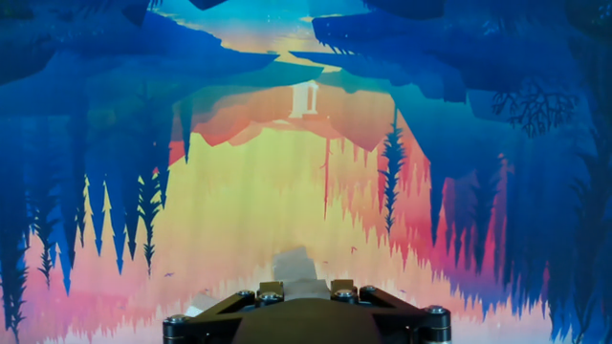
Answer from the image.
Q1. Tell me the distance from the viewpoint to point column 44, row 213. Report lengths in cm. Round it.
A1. 36 cm.

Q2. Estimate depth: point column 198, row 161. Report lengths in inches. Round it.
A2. Its depth is about 15 in.

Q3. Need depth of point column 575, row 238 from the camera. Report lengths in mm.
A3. Roughly 405 mm.

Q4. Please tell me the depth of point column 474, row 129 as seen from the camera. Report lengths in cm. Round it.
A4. It's roughly 38 cm from the lens.

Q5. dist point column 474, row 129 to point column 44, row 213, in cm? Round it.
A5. They're about 38 cm apart.

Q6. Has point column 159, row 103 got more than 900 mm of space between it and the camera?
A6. No

